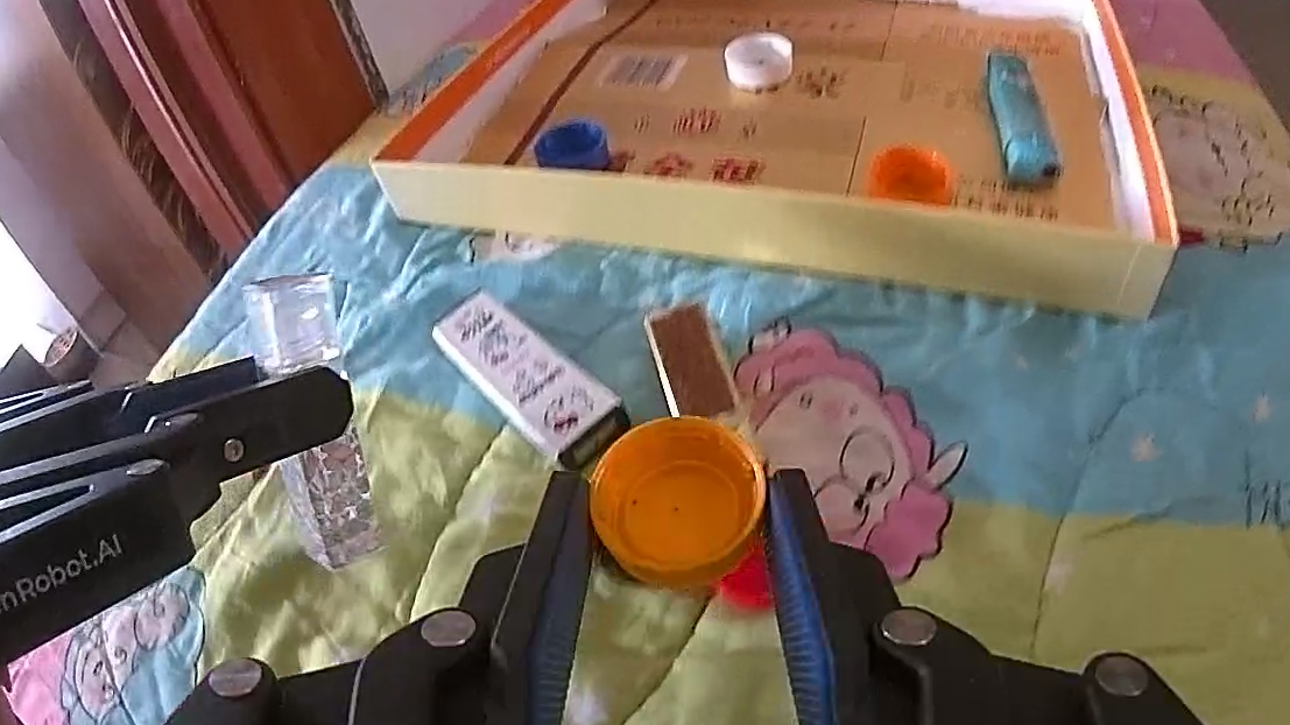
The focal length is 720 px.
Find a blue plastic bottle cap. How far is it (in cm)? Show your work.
Pixel: (569, 146)
Edge pixels: (534, 144), (608, 144)
Span in pixels = 608 − 534 = 74 px
True span ≈ 3.2 cm
Depth = focal length × true span / span in pixels = 720 × 3.2 / 74 = 31.1 cm
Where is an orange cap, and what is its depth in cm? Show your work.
Pixel: (678, 493)
Edge pixels: (673, 587), (681, 417)
Span in pixels = √((681 − 673)² + (587 − 417)²) = 170 px
True span ≈ 3.0 cm
Depth = focal length × true span / span in pixels = 720 × 3.0 / 170 = 12.7 cm
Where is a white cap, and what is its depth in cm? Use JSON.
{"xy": [756, 57], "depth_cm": 31.5}
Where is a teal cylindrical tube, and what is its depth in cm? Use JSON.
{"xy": [1028, 146], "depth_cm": 24.2}
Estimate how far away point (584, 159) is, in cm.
28.0
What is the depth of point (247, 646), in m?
0.169
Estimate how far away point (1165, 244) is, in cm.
17.3
